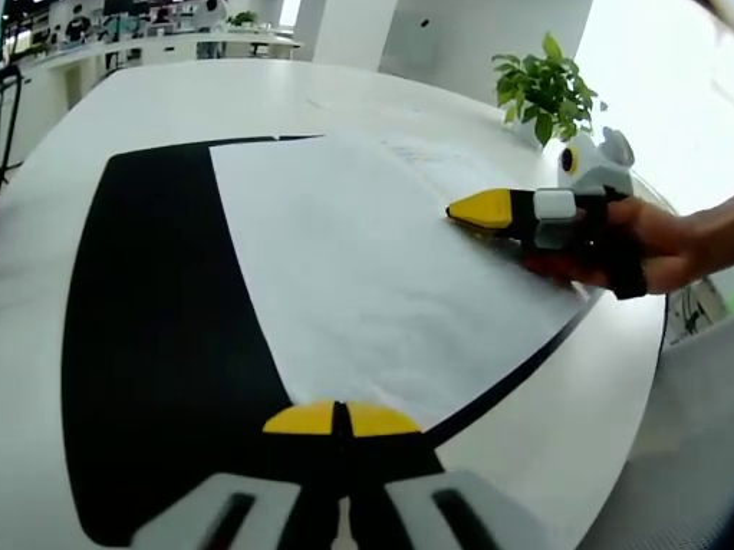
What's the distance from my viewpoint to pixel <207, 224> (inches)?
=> 7.1 in
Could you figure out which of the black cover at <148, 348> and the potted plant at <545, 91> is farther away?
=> the potted plant
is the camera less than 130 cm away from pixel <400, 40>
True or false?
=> false
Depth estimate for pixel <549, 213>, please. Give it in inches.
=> 7.2 in
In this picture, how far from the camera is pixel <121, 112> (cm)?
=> 28.7 cm
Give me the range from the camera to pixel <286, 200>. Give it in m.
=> 0.218 m
